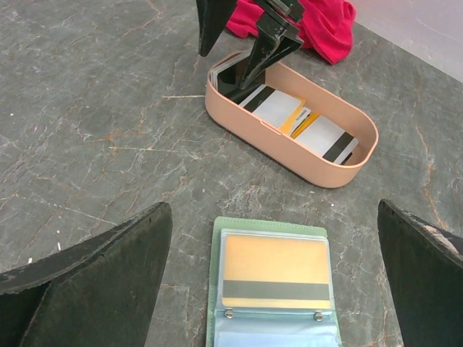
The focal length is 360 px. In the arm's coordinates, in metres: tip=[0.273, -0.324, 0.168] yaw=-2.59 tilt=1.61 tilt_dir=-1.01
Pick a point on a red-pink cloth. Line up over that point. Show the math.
Red-pink cloth: pixel (325, 25)
Going straight down, the gripper lands at: (228, 325)
Gap right in the image ~ 0.094 m
Gap up in the image ~ 0.382 m
Image right, in the arm's axes = (cos(yaw), sin(yaw)) = (cos(-2.59), sin(-2.59)) = (-0.852, -0.524)
Image up, in the arm's axes = (-sin(yaw), cos(yaw)) = (0.524, -0.852)
Move = gap right * image right + gap up * image up = 0.094 * (-0.852, -0.524) + 0.382 * (0.524, -0.852) = (0.120, -0.375) m
Goal = tip + move = (0.273, -0.324) + (0.120, -0.375) = (0.393, -0.699) m
Length of the move = sqrt(0.120**2 + (-0.375)**2) = 0.394 m
Lined up to begin with (within 0.02 m)? 0.394 >= 0.02, so no
